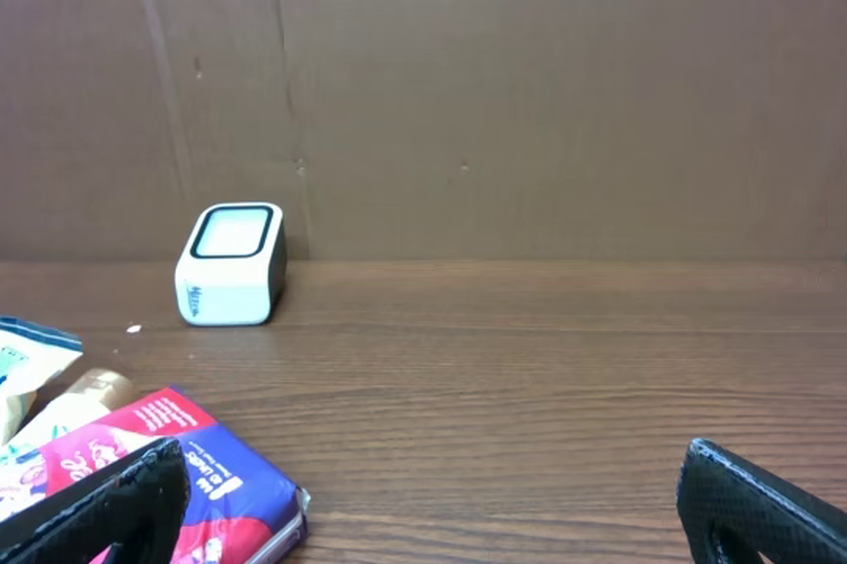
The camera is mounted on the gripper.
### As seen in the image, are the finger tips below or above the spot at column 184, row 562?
Above

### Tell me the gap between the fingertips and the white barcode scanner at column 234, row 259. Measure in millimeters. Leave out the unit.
446

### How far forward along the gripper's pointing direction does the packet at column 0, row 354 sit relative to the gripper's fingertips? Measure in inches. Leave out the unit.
9

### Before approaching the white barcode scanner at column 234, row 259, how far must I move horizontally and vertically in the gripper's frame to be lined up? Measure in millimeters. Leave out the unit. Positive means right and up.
-193, -116

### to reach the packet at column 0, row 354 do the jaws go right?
No

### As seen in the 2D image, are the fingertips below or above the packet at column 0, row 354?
Below

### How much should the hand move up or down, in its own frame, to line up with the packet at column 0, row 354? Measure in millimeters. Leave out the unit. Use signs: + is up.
-124

